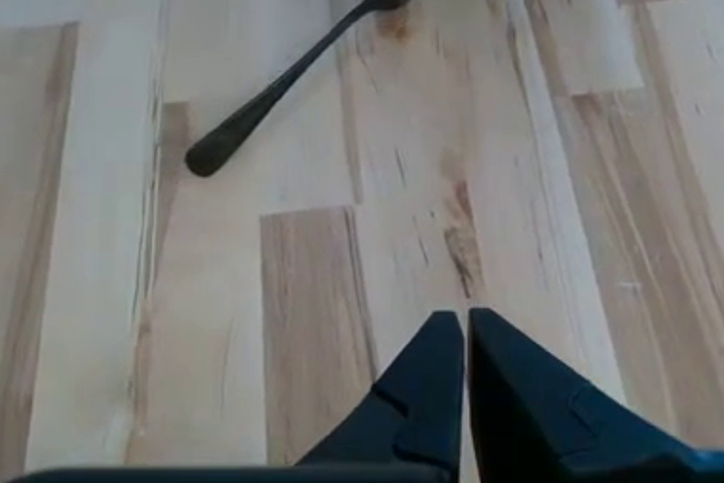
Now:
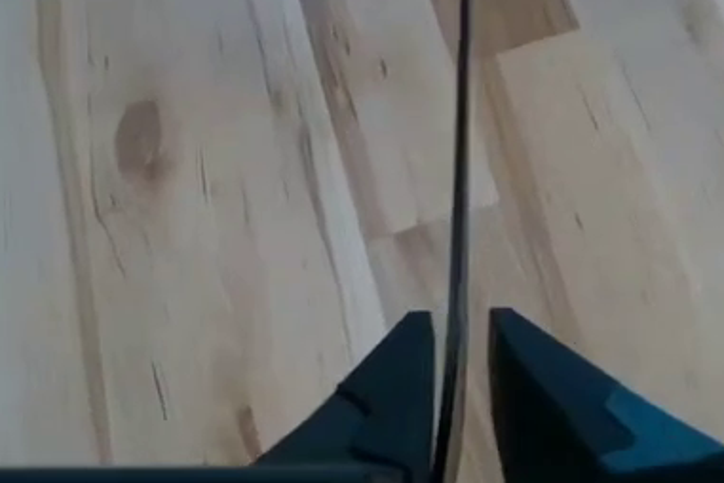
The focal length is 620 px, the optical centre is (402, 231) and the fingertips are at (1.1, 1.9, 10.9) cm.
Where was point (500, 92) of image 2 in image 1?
[649, 27]
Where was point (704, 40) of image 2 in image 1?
out of view
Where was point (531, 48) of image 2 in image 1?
[670, 3]
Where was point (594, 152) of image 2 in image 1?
[712, 70]
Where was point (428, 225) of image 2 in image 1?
[597, 95]
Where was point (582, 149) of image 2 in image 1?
[702, 67]
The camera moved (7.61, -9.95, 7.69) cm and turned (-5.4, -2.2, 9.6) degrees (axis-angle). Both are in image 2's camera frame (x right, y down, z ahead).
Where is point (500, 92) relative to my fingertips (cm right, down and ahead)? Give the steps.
In image 1: (649, 27)
Lens distortion: small
Without the rotation = (649, 27) rotated by (5.4, 2.2, -9.6) degrees = (643, -87)
Disparity in y = -87 - 92 = -179 px
Pixels from centre = -87 - 231 = -318 px
Depth = (focal length × move down - pixels from centre × move ahead) / disparity = (620 × (-9.95) - (-318) × 7.69) / (-179) = (-6169 - (-2445.42)) / (-179) = -3723.58 / (-179) = 20.8 cm
Right of the camera = (x - centre x) × depth / focal length = (500 - 402) × 20.8 / 620 = 3.3 cm
Down from the camera = (y - centre y) × depth / focal length = (92 - 231) × 20.8 / 620 = -4.7 cm
From the fingertips = (right, down, depth) - fingertips = (3.3, -4.7, 20.8) - (1.1, 1.9, 10.9) = (2.2, -6.6, 9.9) cm
If I closed now, would that point be between the fingertips? no
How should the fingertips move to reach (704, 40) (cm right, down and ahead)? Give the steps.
In image 1: out of view, so can't triangulate
Depth by eye ≈ 19.9 cm
Right of the camera = (x - centre x) × depth / focal length = (704 - 402) × 19.9 / 620 = 9.7 cm
Down from the camera = (y - centre y) × depth / focal length = (40 - 231) × 19.9 / 620 = -6.1 cm
From the fingertips = (right, down, depth) - fingertips = (9.7, -6.1, 19.9) - (1.1, 1.9, 10.9) = (8.6, -8.0, 9.0) cm
If I closed now, would that point be between the fingertips? no
